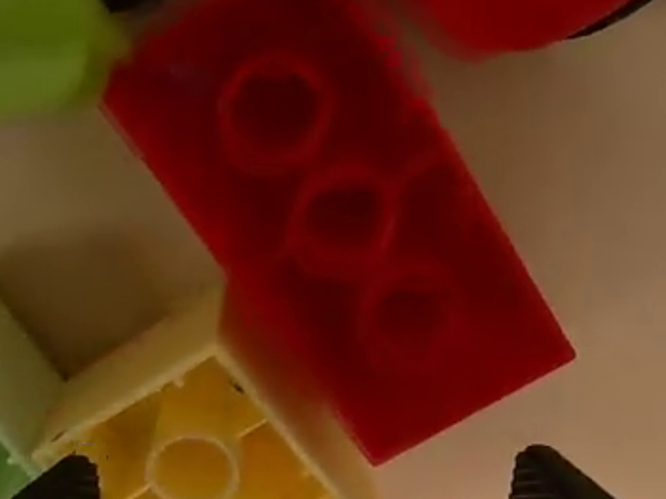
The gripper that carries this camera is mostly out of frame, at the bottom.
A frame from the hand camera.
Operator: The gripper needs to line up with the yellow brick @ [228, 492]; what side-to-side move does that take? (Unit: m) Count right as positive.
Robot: -0.012
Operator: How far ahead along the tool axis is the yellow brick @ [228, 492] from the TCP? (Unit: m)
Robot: 0.010
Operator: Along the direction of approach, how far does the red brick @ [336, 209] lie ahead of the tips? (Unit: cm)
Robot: 1.7
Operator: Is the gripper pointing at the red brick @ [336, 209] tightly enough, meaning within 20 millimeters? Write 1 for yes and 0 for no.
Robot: 0
